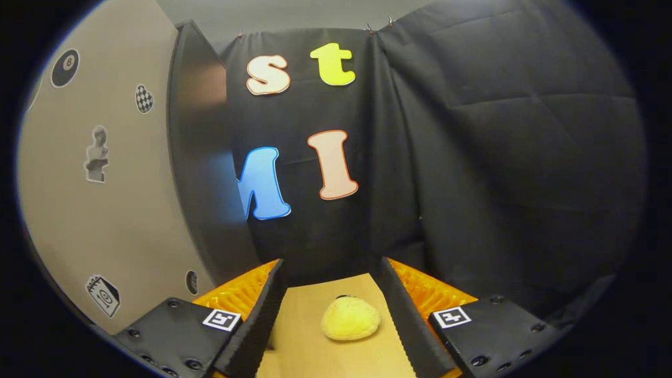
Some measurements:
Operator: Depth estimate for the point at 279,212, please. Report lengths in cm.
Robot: roughly 81.9 cm
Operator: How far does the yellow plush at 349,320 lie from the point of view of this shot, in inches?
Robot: roughly 18.4 in
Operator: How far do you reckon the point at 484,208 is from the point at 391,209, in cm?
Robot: roughly 39.9 cm
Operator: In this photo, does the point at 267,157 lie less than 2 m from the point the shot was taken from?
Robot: yes
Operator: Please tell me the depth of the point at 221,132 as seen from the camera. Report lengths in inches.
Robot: roughly 19.1 in
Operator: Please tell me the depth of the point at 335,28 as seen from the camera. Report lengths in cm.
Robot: roughly 86.0 cm
